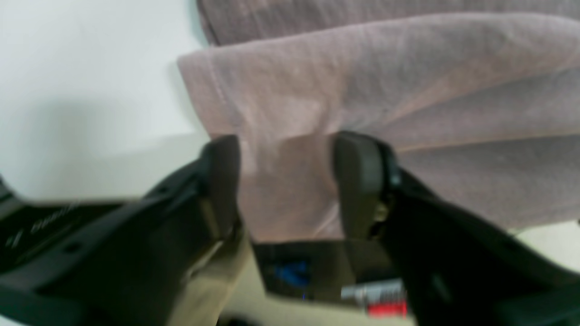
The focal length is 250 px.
**How far does the spot at (9,161) lie from the point of view of this shot (cm)? Return JSON.**
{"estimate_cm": 20}

**Compute the depth of the spot at (337,83) in camera coordinates. (Unit: cm) Return JSON.**
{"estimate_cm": 11}

**How far is the spot at (142,264) from where the picture was taken (cm)? Return JSON.**
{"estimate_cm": 7}

**Can you tell if the spot at (322,65) is closer to the camera than the spot at (405,194)? Return JSON.**
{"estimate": false}

**So how far away from us is the spot at (384,60) in this picture (cm)? Return JSON.**
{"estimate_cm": 11}

**Work out how far the spot at (275,75) is from the camera's viewpoint. (Unit: cm) Return JSON.**
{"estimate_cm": 11}

